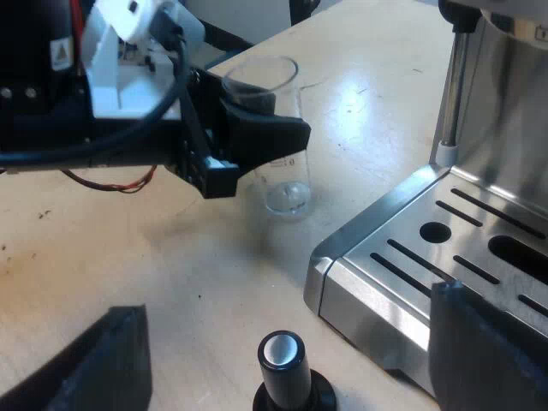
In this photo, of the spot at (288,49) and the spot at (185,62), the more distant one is the spot at (288,49).
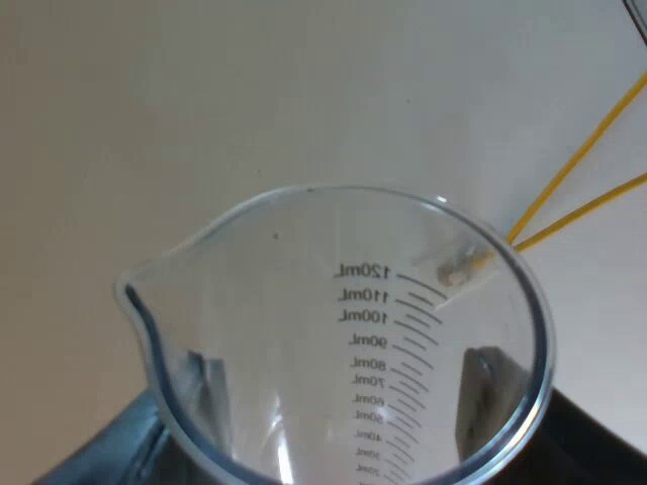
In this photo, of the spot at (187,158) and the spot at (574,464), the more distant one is the spot at (187,158).
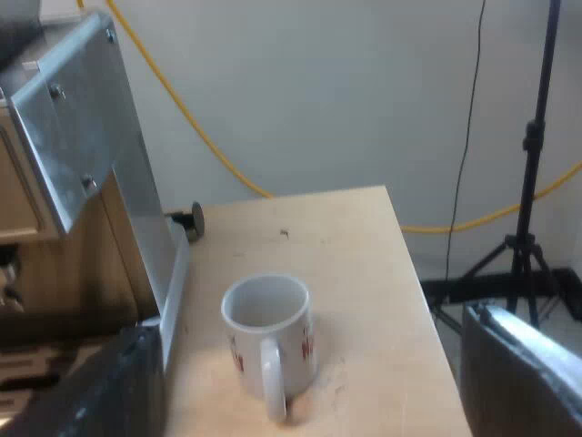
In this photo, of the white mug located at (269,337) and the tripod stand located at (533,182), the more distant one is the tripod stand.
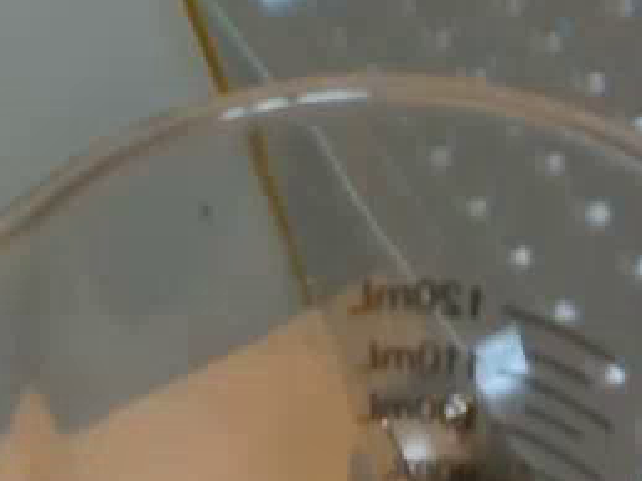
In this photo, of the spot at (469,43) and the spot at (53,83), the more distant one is the spot at (53,83).
